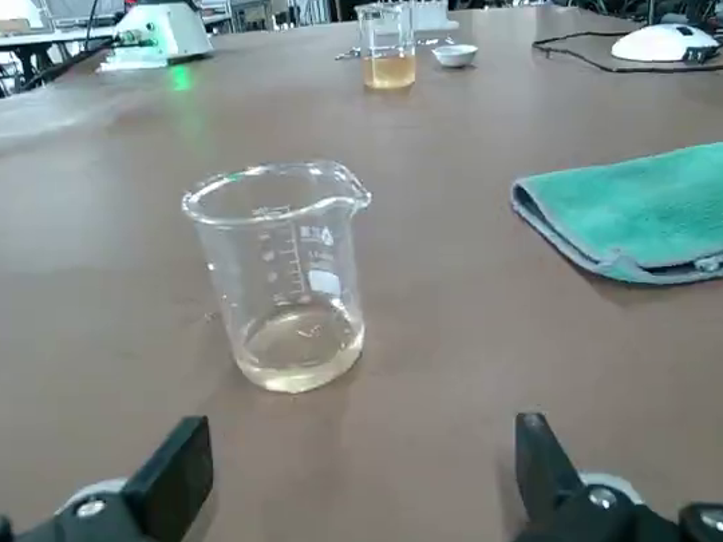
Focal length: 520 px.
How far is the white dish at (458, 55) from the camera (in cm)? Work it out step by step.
Actual span ≈ 5.7 cm
Opposite edges: (435, 56), (474, 56)
Span in pixels = 474 - 435 = 39 px
Distance = focal length * actual span / span in pixels = 520 * 5.7 / 39 = 76.0 cm
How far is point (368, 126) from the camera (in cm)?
52.3
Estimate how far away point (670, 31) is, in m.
0.708
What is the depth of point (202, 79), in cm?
88.2
